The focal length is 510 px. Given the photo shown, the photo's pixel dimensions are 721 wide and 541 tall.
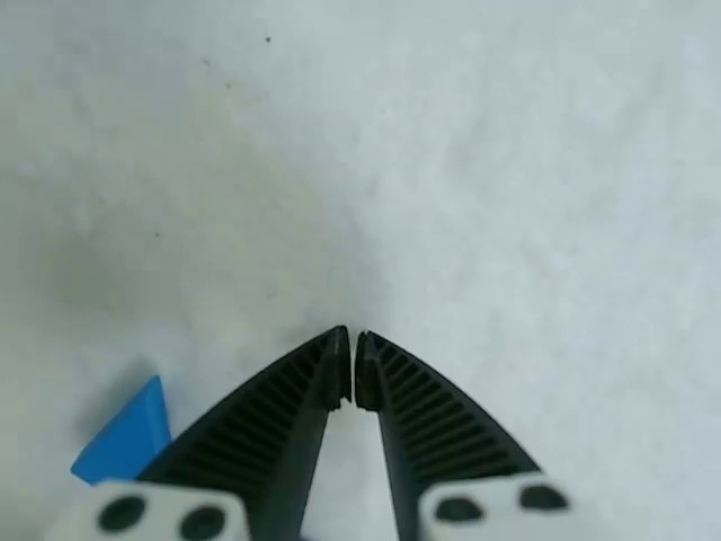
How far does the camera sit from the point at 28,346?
0.129m

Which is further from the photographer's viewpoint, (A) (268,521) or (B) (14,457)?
(B) (14,457)

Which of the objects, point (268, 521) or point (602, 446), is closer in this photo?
point (268, 521)

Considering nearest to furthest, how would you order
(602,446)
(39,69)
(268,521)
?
(268,521)
(39,69)
(602,446)

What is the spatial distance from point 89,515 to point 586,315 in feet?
0.348

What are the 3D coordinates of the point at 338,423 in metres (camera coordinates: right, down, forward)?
(-0.009, 0.040, 0.134)

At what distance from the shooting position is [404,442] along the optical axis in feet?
0.290

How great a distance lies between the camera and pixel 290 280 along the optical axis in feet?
0.394

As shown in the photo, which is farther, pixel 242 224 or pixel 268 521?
pixel 242 224

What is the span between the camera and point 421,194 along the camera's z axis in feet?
0.368

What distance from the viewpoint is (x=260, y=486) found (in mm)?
79

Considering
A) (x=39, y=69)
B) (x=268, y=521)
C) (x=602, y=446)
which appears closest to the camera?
(x=268, y=521)

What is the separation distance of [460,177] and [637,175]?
0.038 m

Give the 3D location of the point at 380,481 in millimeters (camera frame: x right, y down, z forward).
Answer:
(2, 58, 140)

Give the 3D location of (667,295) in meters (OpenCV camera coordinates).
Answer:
(0.069, 0.006, 0.119)

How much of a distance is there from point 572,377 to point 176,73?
11.5cm

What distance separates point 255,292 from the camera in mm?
122

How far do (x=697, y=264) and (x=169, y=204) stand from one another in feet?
0.395

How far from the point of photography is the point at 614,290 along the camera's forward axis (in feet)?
0.390

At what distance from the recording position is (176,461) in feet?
0.271

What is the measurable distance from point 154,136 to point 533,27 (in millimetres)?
81

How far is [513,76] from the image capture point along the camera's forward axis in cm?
10.3

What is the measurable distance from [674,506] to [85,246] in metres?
0.167
